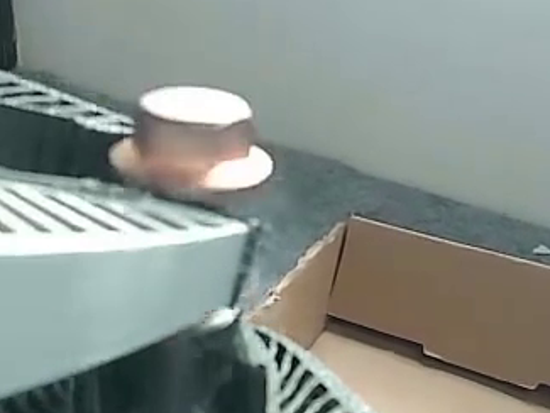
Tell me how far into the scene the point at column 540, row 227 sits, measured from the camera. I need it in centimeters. ~48.6 cm.
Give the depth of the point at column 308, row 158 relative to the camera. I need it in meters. ~0.574 m.
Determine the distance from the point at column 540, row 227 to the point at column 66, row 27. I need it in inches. ~18.0 in.
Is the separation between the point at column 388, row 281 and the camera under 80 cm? Yes.
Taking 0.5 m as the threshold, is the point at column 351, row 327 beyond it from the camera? No.
